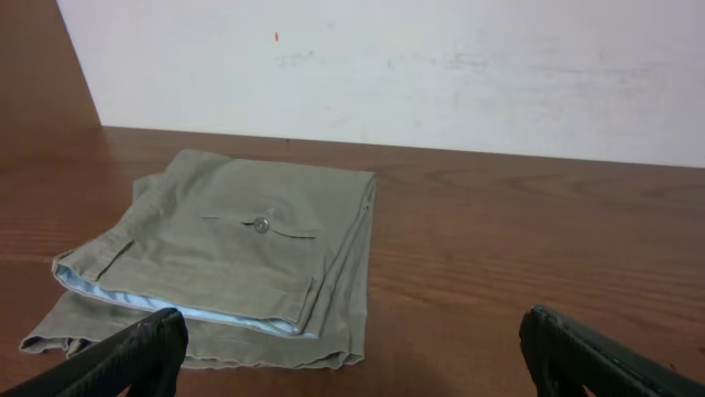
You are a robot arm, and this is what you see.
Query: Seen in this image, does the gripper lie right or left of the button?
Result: Right.
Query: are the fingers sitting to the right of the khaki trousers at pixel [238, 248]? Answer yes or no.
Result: Yes.
